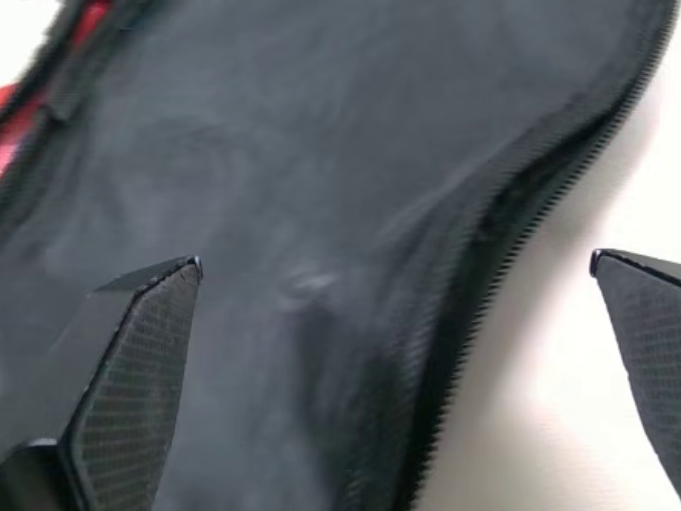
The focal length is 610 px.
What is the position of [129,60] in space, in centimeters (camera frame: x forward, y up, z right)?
(21.4, 7.0, -7.6)

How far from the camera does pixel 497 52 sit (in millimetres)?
173

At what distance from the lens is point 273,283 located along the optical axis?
153 millimetres

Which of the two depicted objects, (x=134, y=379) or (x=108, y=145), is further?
(x=108, y=145)

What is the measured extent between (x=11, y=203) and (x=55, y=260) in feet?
0.099

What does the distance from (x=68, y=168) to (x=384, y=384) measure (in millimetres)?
130

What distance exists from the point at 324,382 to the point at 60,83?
0.500 feet

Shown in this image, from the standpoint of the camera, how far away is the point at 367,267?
143mm

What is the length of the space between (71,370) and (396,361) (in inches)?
2.80

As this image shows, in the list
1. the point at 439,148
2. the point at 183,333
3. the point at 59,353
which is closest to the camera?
the point at 59,353

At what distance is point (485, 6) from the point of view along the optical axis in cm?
18.3

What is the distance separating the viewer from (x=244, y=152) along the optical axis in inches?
6.96

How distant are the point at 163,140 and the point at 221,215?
0.040 meters

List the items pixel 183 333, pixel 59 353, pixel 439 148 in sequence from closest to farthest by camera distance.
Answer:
pixel 59 353
pixel 183 333
pixel 439 148

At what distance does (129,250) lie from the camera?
0.566 feet

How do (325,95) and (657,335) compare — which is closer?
(657,335)

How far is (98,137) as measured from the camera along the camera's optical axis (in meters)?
0.196

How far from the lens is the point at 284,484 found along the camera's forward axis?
125 millimetres

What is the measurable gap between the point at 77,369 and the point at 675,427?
0.247 feet

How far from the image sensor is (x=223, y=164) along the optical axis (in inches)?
6.95

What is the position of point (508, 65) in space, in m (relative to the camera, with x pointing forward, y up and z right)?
(0.170, 0.054, 0.047)

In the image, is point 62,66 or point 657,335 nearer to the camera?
point 657,335

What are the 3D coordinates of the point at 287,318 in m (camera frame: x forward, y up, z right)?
(0.145, -0.015, -0.013)
